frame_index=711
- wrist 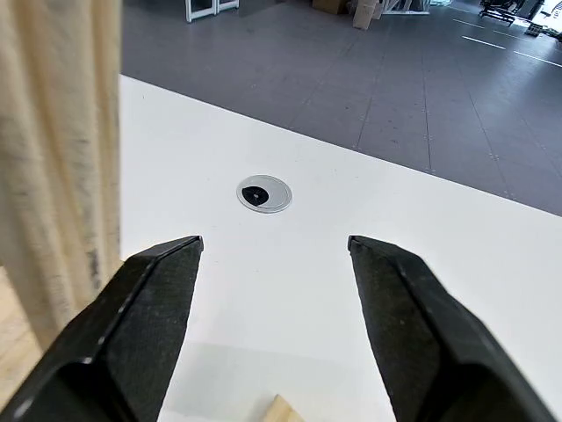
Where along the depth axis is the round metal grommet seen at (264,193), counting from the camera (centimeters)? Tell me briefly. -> About 28 cm.
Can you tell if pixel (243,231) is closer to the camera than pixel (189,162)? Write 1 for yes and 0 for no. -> 1
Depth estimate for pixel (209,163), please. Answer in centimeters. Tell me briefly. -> Roughly 30 cm from the viewpoint.
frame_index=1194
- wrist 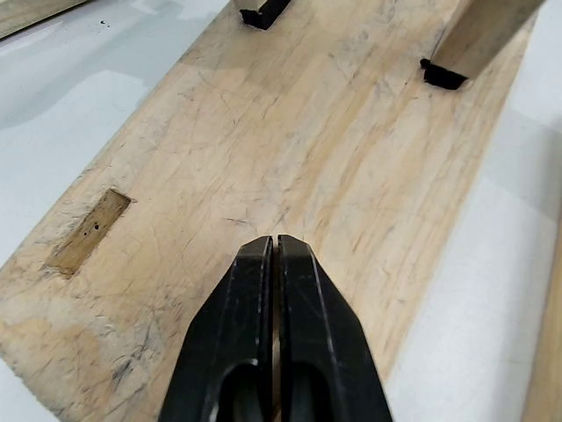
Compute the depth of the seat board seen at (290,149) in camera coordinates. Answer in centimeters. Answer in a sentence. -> The seat board seen at (290,149) sits about 12 cm away.
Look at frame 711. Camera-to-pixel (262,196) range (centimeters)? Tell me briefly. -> 28 cm or so.
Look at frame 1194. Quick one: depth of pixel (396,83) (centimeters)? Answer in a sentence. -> That's 12 cm.
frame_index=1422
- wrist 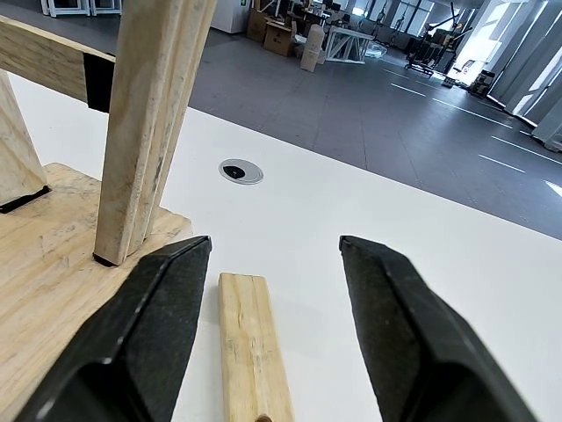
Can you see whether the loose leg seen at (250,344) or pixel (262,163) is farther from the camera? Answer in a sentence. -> Pixel (262,163) is further.
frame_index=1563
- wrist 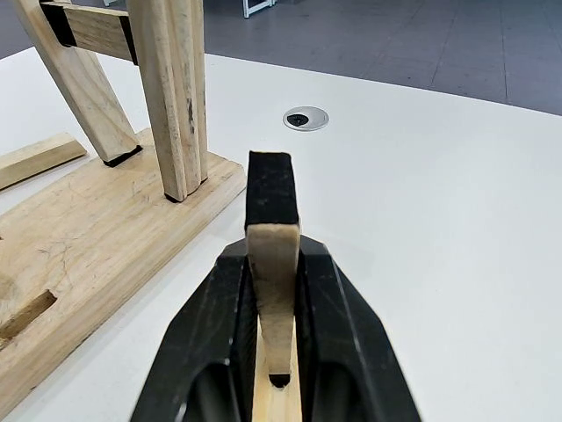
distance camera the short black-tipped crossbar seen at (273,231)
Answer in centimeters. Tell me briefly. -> Depth: 6 cm.
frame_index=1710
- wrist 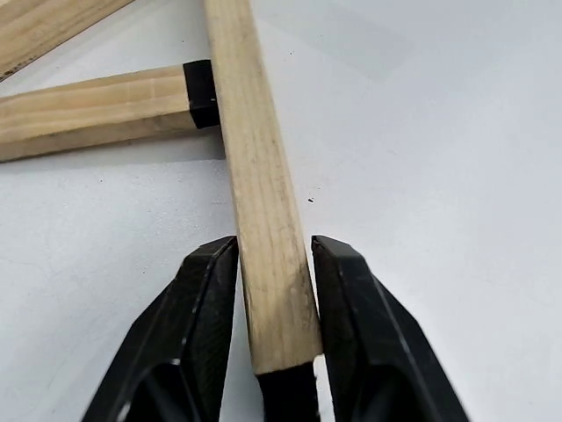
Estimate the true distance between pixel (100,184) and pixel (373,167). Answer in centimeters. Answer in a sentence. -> It's about 13 cm.
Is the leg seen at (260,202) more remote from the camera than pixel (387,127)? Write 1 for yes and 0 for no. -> 0
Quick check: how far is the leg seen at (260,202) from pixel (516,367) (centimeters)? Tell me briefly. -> Roughly 12 cm in a straight line.
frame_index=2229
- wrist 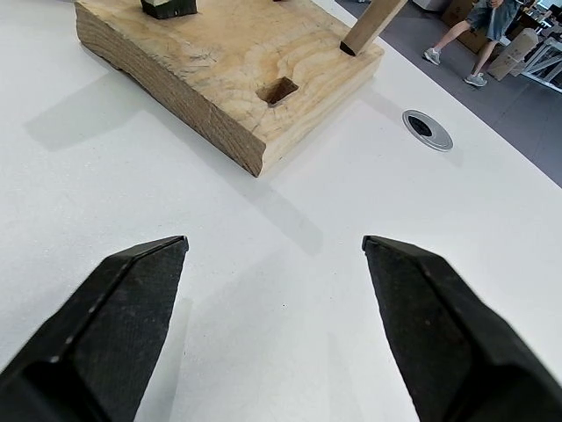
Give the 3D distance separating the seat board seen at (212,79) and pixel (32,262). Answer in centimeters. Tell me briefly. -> 13 cm or so.
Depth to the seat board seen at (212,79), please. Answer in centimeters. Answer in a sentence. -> The camera is 16 cm from the seat board seen at (212,79).
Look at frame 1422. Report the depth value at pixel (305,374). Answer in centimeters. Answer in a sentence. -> That's 18 cm.
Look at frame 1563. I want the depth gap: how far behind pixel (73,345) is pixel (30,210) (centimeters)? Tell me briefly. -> 5 cm behind.
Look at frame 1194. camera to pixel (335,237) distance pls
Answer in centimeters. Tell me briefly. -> 10 cm.
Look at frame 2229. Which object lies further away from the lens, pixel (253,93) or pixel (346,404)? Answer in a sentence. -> The more distant is pixel (253,93).
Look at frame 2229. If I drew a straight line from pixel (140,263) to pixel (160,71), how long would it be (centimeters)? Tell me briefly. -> Around 13 cm.
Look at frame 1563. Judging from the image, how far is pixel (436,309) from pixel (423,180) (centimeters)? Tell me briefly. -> Somewhere around 12 cm.
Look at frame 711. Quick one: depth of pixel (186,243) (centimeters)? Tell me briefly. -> About 9 cm.
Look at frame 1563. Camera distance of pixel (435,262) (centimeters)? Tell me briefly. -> 19 cm from the camera.
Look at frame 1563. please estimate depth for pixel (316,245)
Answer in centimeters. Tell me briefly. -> 8 cm from the camera.
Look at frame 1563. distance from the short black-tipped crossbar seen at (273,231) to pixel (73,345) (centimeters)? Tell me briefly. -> Close to 18 cm.
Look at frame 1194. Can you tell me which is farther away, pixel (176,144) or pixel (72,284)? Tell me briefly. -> Farther: pixel (176,144)
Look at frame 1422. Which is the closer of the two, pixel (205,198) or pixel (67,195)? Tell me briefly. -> Closer: pixel (67,195)
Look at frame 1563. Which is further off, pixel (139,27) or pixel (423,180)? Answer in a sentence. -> That would be pixel (423,180).
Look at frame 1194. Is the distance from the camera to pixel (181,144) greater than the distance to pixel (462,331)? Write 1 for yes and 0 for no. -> 1
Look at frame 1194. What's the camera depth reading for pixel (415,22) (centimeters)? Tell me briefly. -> Close to 13 cm.
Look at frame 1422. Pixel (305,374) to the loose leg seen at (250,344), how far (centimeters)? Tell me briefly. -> Roughly 5 cm.
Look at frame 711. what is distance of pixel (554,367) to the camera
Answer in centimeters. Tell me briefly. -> 20 cm, roughly.
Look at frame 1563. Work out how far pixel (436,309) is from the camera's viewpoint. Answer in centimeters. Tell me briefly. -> Around 17 cm.
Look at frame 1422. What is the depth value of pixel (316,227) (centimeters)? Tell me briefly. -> Somewhere near 31 cm.
